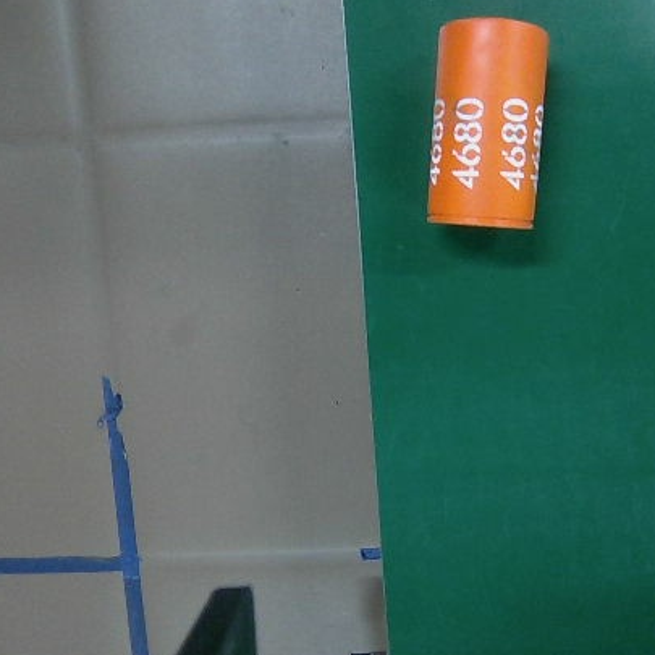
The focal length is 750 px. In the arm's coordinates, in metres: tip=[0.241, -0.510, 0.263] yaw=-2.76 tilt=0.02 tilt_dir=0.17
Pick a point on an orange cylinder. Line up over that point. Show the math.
Orange cylinder: pixel (490, 80)
Where the gripper would land: (460, 418)
Offset right in the picture ≈ 0.013 m
Offset up in the picture ≈ 0.146 m
Picture right, in the arm's axes = (cos(yaw), sin(yaw)) = (cos(-2.76), sin(-2.76)) = (-0.928, -0.372)
Picture up, in the arm's axes = (-sin(yaw), cos(yaw)) = (0.372, -0.928)
Move = offset right × picture right + offset up × picture up = 0.013 × (-0.928, -0.372) + 0.146 × (0.372, -0.928) = (0.042, -0.140) m
New position = tip + move = (0.241, -0.510) + (0.042, -0.140) = (0.283, -0.650) m
Distance to move = √(0.042² + (-0.140)²) = 0.146 m
Lined up already (within 0.02 m)? 0.146 ≥ 0.02, so no
